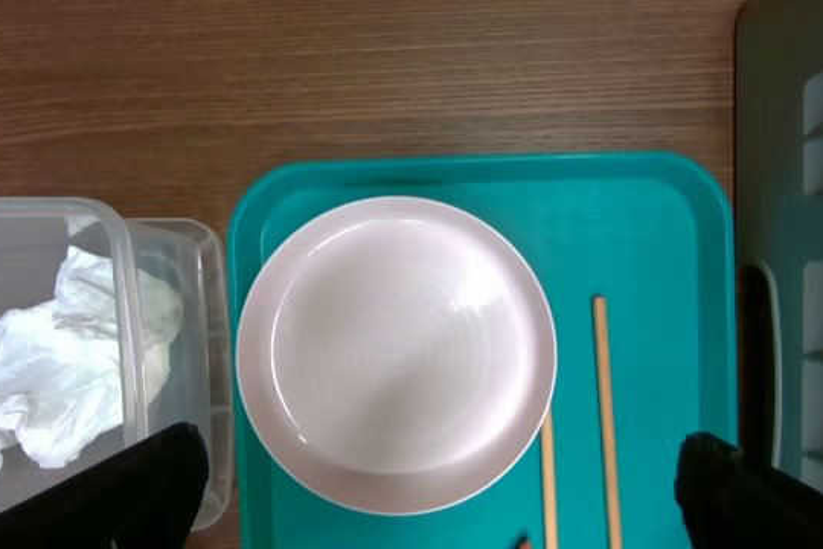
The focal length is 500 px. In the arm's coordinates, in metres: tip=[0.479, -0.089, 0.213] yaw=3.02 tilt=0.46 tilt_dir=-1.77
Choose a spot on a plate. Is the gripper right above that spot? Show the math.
Plate: at (397, 348)
Spot straight below the gripper: (428, 330)
Gap right in the image ≈ -0.020 m
Gap up in the image ≈ -0.011 m
Image right, in the arm's axes = (cos(yaw), sin(yaw)) = (cos(3.02), sin(3.02)) = (-0.993, 0.121)
Image up, in the arm's axes = (-sin(yaw), cos(yaw)) = (-0.121, -0.993)
Move = gap right · image right + gap up · image up = -0.020 · (-0.993, 0.121) + (-0.011) · (-0.121, -0.993) = (0.021, 0.009) m
Goal = tip + move = (0.479, -0.089) + (0.021, 0.009) = (0.500, -0.080) m
Distance to move = √(0.021² + 0.009²) = 0.023 m
Lined up (within 0.02 m)? 0.023 ≥ 0.02, so no
